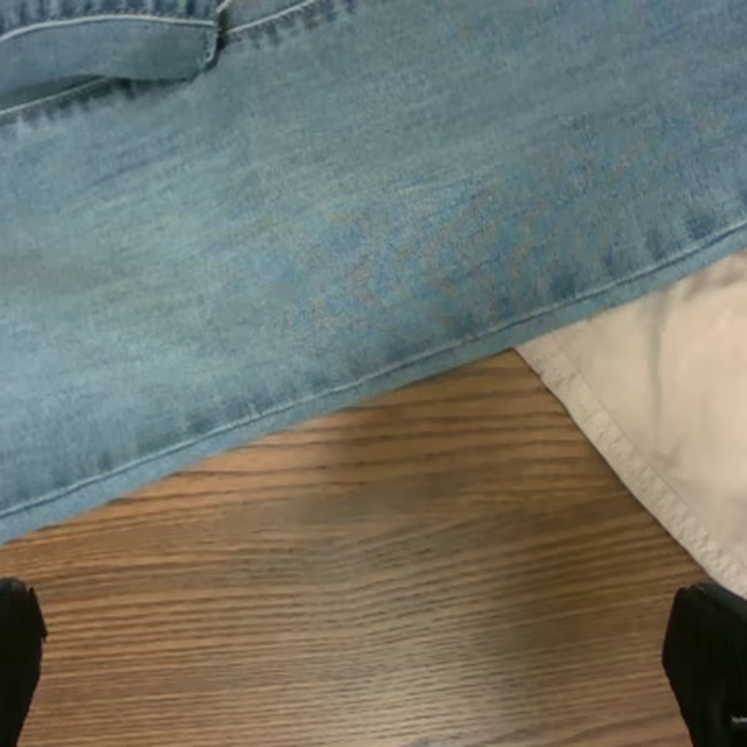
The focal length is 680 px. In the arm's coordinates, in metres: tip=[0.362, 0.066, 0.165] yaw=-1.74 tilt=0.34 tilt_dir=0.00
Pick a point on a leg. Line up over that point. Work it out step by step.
Leg: pixel (212, 268)
Where the gripper would land: (382, 420)
Offset right in the picture ≈ -0.067 m
Offset up in the picture ≈ 0.061 m
Picture right, in the arm's axes = (cos(yaw), sin(yaw)) = (cos(-1.74), sin(-1.74)) = (-0.168, -0.986)
Picture up, in the arm's axes = (-sin(yaw), cos(yaw)) = (0.986, -0.168)
Move = offset right · picture right + offset up · picture up = -0.067 · (-0.168, -0.986) + 0.061 · (0.986, -0.168) = (0.071, 0.056) m
Goal = tip + move = (0.362, 0.066) + (0.071, 0.056) = (0.433, 0.122) m
Distance to move = √(0.071² + 0.056²) = 0.090 m
Lined up already (within 0.02 m)? 0.090 ≥ 0.02, so no
